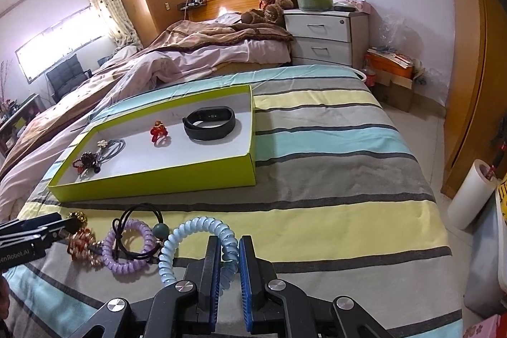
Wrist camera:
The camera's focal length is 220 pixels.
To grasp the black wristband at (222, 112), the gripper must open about 2.4 inches.
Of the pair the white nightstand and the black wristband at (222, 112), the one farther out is the white nightstand.
